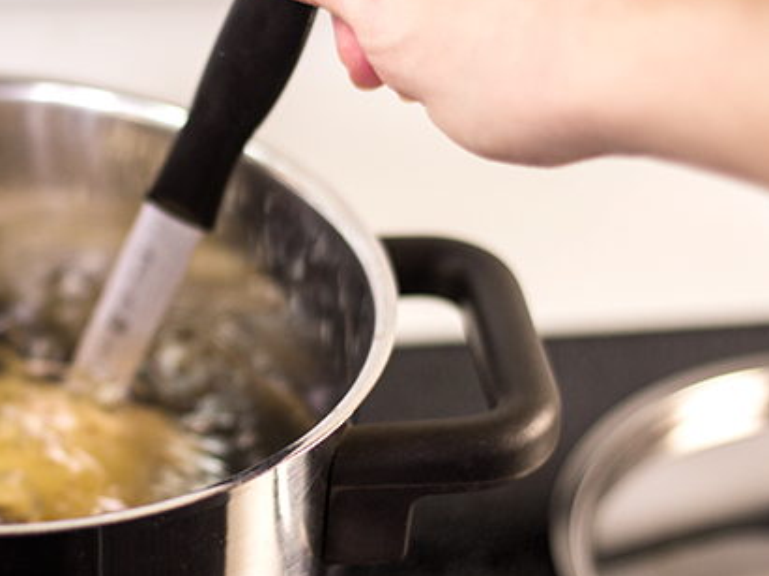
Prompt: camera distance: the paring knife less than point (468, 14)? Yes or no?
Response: no

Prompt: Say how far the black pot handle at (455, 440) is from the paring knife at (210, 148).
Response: 104 mm

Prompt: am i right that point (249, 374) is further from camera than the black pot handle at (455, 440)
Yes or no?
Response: yes

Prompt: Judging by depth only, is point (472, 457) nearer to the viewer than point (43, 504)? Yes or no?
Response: yes

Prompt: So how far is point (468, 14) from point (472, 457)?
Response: 101 mm

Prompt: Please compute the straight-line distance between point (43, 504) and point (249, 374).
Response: 90 mm

